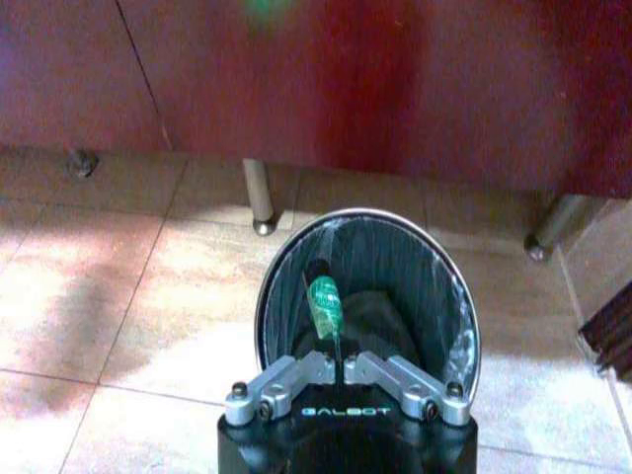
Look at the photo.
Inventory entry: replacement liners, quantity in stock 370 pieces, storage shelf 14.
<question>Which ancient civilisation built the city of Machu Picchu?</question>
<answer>Machu Picchu was built by the Inca civilisation.</answer>
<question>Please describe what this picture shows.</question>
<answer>The picture shows a robotic gripper with a slender green and black object above a round, lined bin, which stands on a light floor beside a dark red piece of furniture with metal legs.</answer>
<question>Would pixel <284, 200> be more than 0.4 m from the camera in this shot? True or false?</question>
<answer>true</answer>
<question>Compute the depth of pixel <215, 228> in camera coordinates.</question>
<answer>0.76 m</answer>
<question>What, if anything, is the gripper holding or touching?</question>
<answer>The gripper appears to be holding a slender object with a green and black body and a thin, dark end.</answer>
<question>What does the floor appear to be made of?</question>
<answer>Ceramic or stone tiles.</answer>
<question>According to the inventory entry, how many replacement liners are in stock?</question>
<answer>There are 370 pieces in stock.</answer>
